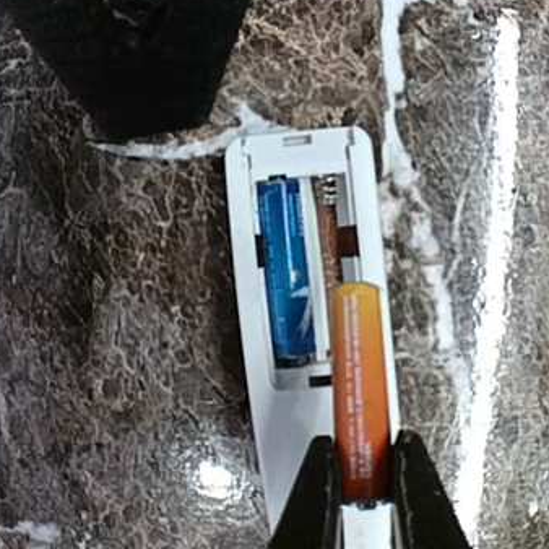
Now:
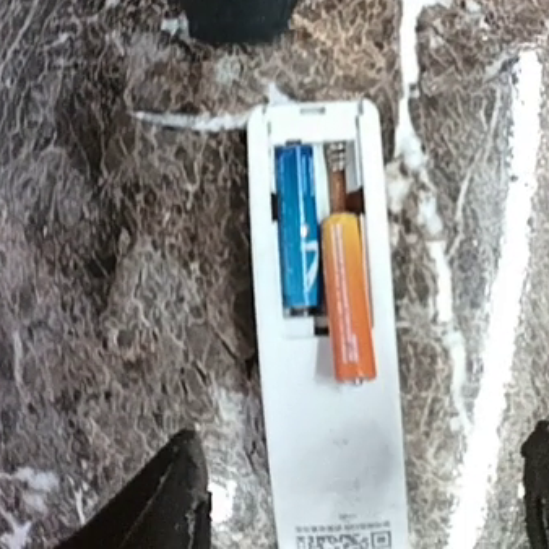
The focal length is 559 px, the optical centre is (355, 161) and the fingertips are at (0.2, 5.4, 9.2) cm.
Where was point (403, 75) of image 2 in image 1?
[387, 83]
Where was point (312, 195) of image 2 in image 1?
[301, 235]
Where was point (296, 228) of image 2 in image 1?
[285, 273]
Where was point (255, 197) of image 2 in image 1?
[237, 237]
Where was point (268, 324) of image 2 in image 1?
[259, 374]
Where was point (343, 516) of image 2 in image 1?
out of view
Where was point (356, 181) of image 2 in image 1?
[348, 217]
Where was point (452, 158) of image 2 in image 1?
[445, 173]
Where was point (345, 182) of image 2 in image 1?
[336, 217]
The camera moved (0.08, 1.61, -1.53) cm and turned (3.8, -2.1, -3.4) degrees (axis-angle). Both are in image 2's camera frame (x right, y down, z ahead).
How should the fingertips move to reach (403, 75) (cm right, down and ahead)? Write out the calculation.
Match in image 1: (387, 83)
Lens distortion: small
Corrected for the turn = (387, 83) rotated by (-3.8, 2.1, 3.4) degrees = (411, 123)
Parallax in y = 123 - 75 = 48 px
Pixels from centre = 123 - 161 = -38 px
Depth = (focal length * move down - pixels from centre * move ahead) / parallax = (559 * 1.61 - (-38) * (-1.53)) / 48 = (899.99 - 58.14) / 48 = 841.85 / 48 = 17.5 cm
Right of the camera = (x - centre x) * depth / focal length = (403 - 355) * 17.5 / 559 = 1.5 cm
Down from the camera = (y - centre y) * depth / focal length = (75 - 161) * 17.5 / 559 = -2.7 cm
From the fingertips = (right, down, depth) - fingertips = (1.5, -2.7, 17.5) - (0.2, 5.4, 9.2) = (1.3, -8.1, 8.3) cm
Between the fingers? no
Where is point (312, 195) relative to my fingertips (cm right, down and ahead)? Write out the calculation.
Match in image 1: (301, 235)
Lens distortion: small
Corrected for the turn = (301, 235) rotated by (-3.8, 2.1, 3.4) degrees = (316, 270)
Parallax in y = 270 - 195 = 75 px
Pixels from centre = 270 - 161 = 109 px
Depth = (focal length * move down - pixels from centre * move ahead) / parallax = (559 * 1.61 - 109 * (-1.53)) / 75 = (899.99 - (-166.77)) / 75 = 1066.76 / 75 = 14.2 cm
Right of the camera = (x - centre x) * depth / focal length = (312 - 355) * 14.2 / 559 = -1.1 cm
Down from the camera = (y - centre y) * depth / focal length = (195 - 161) * 14.2 / 559 = 0.9 cm
From the fingertips = (right, down, depth) - fingertips = (-1.1, 0.9, 14.2) - (0.2, 5.4, 9.2) = (-1.3, -4.5, 5.0) cm
Between the fingers? no
